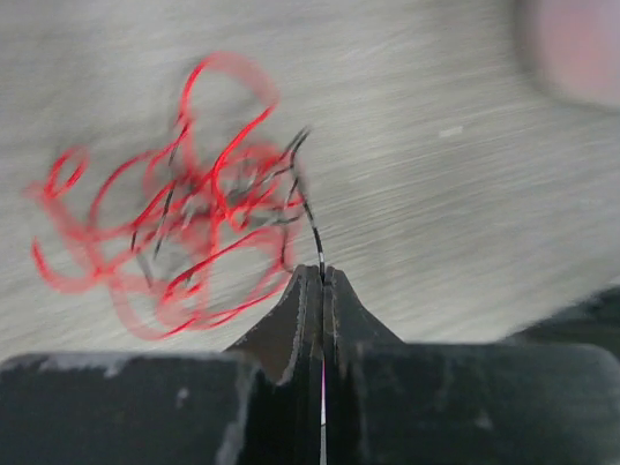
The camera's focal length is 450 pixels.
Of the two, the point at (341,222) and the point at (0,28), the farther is the point at (341,222).
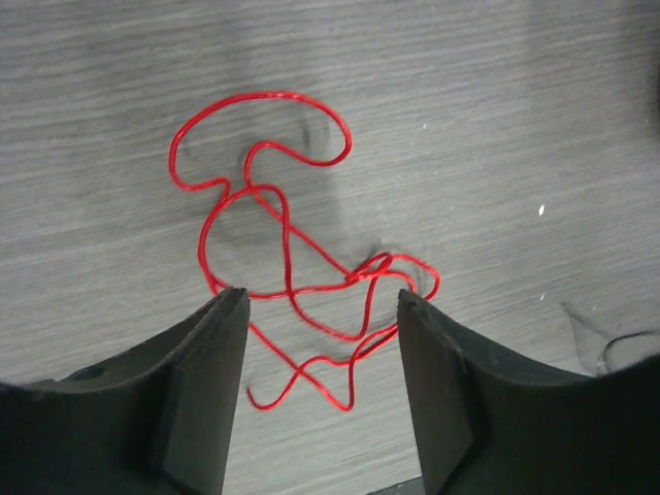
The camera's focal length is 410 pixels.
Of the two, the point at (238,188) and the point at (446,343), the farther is the point at (238,188).
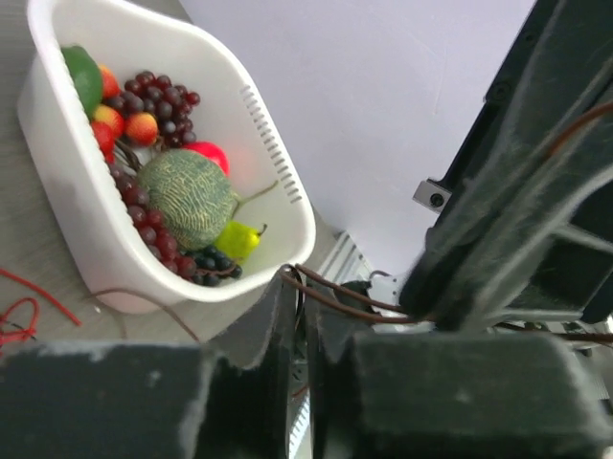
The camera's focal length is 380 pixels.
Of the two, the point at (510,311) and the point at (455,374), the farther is the point at (510,311).
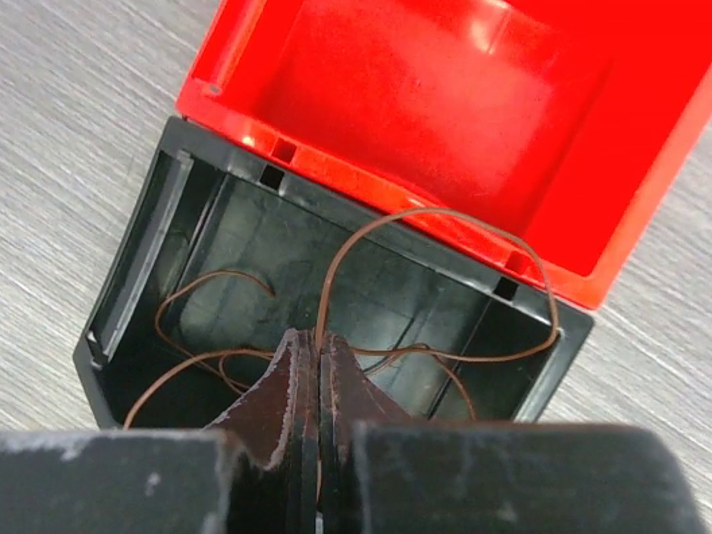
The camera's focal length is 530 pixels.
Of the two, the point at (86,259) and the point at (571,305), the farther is the point at (86,259).
